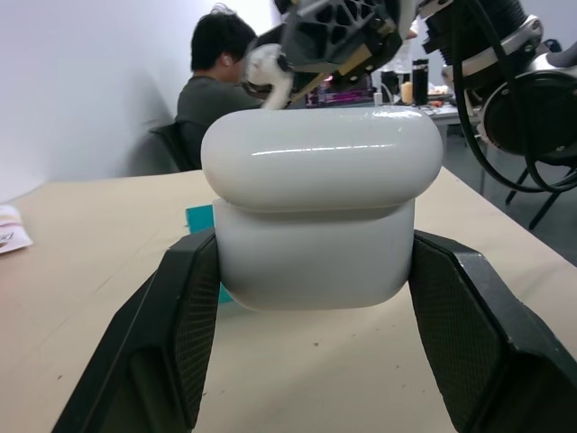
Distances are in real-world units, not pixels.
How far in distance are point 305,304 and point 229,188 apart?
0.04 meters

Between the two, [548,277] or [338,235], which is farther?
[548,277]

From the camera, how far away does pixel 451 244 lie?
0.08 m

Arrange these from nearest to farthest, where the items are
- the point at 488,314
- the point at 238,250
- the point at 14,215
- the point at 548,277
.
the point at 488,314
the point at 238,250
the point at 548,277
the point at 14,215

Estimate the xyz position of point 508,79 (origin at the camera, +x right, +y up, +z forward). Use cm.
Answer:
(15.8, 9.8, 24.7)

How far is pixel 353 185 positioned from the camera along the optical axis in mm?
74

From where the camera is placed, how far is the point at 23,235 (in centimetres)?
51.0

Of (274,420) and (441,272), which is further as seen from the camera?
(274,420)

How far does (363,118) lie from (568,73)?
0.807ft

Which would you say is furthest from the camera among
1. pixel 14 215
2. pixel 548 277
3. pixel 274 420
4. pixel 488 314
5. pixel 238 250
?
pixel 14 215

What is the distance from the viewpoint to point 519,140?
0.27m

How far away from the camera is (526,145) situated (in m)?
0.26

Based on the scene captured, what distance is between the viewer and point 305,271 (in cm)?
8.5

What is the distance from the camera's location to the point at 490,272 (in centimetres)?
6.8

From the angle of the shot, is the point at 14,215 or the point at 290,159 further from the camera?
the point at 14,215

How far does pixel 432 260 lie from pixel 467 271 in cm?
1.3

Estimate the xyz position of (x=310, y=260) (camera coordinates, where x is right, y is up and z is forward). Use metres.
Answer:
(0.006, -0.010, 0.084)

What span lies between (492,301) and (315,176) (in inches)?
1.59

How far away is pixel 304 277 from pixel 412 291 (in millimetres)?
31

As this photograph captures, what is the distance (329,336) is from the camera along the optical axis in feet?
0.87

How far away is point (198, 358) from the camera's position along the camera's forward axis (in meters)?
0.07

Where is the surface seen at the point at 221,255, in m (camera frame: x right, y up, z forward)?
(-0.016, -0.010, 0.088)

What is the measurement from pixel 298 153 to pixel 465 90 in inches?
10.49
